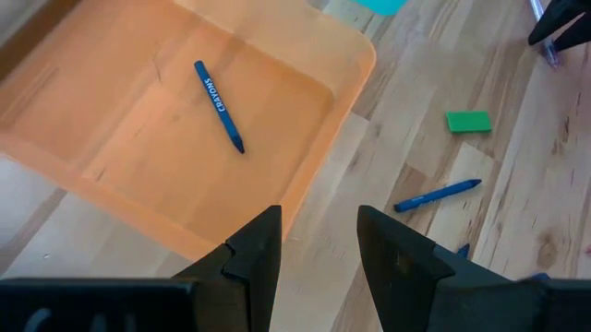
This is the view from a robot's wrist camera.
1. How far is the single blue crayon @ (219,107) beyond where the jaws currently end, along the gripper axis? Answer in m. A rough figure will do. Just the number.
0.15
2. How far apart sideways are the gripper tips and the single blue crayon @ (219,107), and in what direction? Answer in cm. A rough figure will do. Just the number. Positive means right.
-8
